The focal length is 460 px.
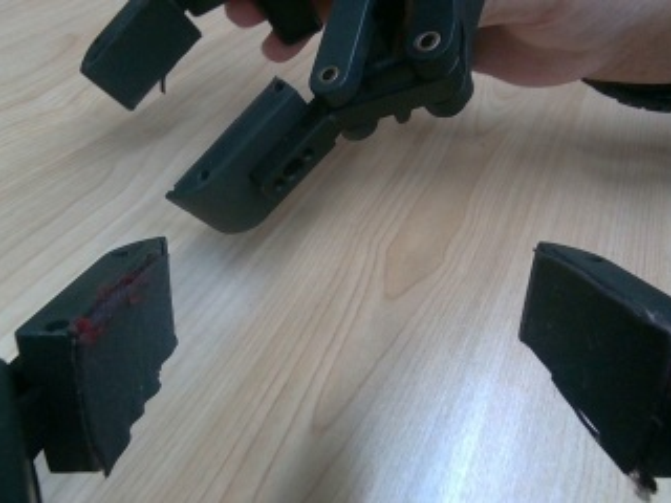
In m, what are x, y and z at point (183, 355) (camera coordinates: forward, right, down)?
(0.148, -0.051, 0.034)

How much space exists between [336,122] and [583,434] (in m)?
0.13

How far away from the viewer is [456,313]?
0.18m

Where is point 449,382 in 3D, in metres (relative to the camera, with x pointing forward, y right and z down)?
(0.161, 0.039, 0.046)

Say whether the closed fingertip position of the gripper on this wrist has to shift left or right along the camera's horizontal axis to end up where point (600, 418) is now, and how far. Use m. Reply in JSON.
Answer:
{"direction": "right", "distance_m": 0.043}

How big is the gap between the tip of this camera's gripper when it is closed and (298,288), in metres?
0.06

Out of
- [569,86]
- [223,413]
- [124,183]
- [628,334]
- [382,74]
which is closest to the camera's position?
[628,334]

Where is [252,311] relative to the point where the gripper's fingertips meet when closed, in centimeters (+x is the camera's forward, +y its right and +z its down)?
(4.9, -3.2, 1.4)

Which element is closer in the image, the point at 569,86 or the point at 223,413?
the point at 223,413

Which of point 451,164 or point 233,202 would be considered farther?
point 451,164

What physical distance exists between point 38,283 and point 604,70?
0.753ft

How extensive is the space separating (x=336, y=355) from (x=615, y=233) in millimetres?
156

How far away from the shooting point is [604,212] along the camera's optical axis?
0.770ft

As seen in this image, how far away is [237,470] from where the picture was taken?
13.0cm

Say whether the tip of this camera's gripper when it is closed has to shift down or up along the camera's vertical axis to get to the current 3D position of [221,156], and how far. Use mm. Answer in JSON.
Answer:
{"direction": "up", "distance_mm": 31}

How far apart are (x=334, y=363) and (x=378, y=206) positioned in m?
0.08

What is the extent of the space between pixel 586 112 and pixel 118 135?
0.897 feet

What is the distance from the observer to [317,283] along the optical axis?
0.578 feet

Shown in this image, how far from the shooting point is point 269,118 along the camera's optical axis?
0.11 m

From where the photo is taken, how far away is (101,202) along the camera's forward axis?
18.0 centimetres

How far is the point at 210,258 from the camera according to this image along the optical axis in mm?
173

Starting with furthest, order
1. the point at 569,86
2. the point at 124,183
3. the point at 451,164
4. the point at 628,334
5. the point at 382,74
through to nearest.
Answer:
1. the point at 569,86
2. the point at 451,164
3. the point at 124,183
4. the point at 382,74
5. the point at 628,334

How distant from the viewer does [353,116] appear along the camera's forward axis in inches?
4.34

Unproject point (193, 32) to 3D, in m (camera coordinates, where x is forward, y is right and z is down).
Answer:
(0.167, -0.053, -0.082)

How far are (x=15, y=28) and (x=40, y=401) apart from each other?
27.1 cm

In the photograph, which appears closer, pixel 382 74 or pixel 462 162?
pixel 382 74

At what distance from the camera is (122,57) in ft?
0.52
